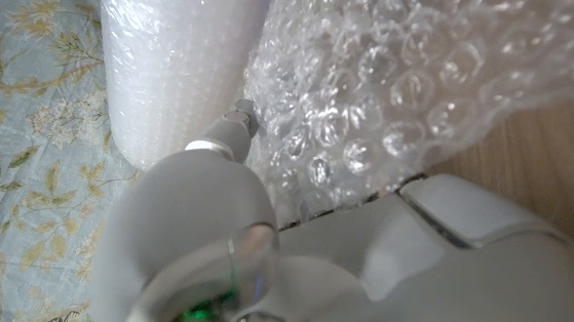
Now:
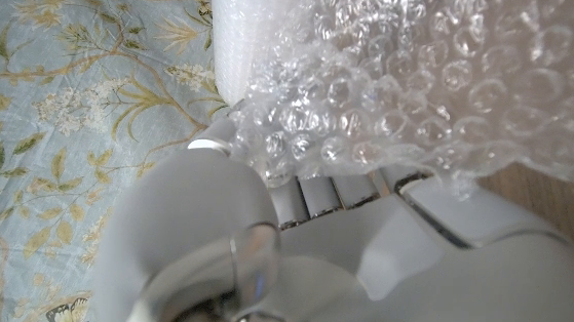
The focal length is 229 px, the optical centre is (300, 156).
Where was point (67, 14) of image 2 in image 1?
[59, 23]
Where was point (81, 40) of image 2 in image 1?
[73, 49]
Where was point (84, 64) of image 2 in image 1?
[76, 74]
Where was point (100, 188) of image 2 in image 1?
[92, 201]
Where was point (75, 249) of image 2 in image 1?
[68, 263]
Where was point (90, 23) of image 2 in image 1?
[82, 30]
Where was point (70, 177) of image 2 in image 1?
[63, 191]
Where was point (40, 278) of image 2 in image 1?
[35, 291]
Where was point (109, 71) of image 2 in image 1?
[101, 81]
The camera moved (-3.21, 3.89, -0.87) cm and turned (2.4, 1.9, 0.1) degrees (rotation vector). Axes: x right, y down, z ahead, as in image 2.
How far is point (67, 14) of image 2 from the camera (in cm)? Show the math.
Same point in image 1: (59, 23)
Lens distortion: small, but non-square pixels can throw off triangulation
Depth: about 49.2 cm
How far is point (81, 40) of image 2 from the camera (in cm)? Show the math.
Same point in image 1: (73, 49)
Lens distortion: small, but non-square pixels can throw off triangulation
Depth: about 47.7 cm
